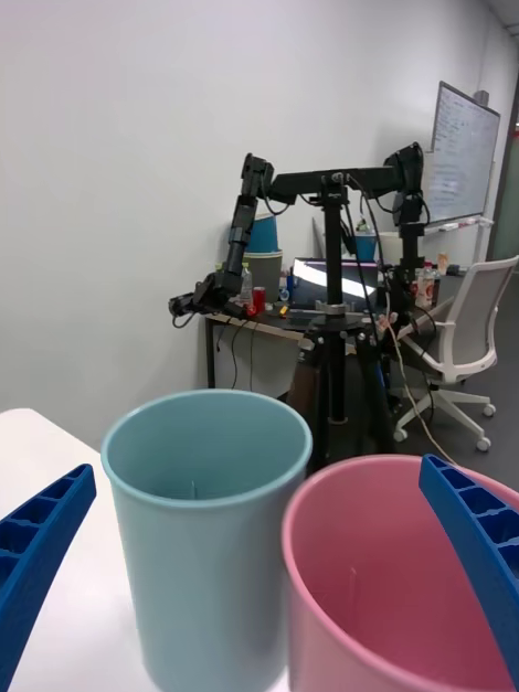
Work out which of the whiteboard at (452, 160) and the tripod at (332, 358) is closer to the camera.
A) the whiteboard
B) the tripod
B) the tripod

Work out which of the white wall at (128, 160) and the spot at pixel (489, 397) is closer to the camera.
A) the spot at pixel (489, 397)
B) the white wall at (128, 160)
B) the white wall at (128, 160)

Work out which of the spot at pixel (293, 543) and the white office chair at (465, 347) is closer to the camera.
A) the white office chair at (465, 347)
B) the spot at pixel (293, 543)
B) the spot at pixel (293, 543)

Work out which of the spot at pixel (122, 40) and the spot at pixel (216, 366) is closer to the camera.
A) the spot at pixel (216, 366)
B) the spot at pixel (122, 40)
B) the spot at pixel (122, 40)

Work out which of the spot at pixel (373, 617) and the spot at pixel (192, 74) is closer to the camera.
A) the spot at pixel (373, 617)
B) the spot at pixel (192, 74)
A) the spot at pixel (373, 617)

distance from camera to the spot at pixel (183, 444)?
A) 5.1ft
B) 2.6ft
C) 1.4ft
C) 1.4ft

